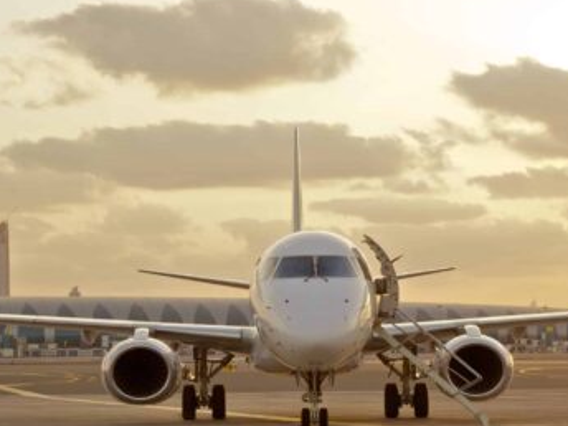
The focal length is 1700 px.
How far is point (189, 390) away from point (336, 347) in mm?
7738

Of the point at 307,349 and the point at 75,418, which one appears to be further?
the point at 75,418

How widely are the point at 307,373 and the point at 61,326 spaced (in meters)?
10.2

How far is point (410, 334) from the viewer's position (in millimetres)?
35534

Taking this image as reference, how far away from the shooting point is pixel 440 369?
34270 mm

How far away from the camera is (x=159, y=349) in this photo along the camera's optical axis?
114 feet

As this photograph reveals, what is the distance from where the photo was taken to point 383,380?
240 feet

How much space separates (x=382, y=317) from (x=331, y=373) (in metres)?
2.32

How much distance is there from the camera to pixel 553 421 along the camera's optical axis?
1310 inches

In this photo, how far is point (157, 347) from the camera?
34769 mm

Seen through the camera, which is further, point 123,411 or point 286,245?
point 123,411

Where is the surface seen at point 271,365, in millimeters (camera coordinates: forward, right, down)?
(32806, -240, 2955)

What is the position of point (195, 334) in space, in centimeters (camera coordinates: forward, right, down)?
(3561, -185, 255)

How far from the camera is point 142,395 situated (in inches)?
1375

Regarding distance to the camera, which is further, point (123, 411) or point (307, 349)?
point (123, 411)

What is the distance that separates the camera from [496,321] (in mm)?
38671

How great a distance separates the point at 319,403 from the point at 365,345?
2.92 metres

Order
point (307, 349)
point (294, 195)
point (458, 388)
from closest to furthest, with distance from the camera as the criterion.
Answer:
point (307, 349) → point (458, 388) → point (294, 195)

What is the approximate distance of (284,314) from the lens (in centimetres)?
3002

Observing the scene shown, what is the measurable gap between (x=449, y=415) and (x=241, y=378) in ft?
132

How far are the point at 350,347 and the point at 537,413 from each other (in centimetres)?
896

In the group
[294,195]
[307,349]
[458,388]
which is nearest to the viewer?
[307,349]

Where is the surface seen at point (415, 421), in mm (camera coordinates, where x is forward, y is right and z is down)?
(34476, 2672, 4253)
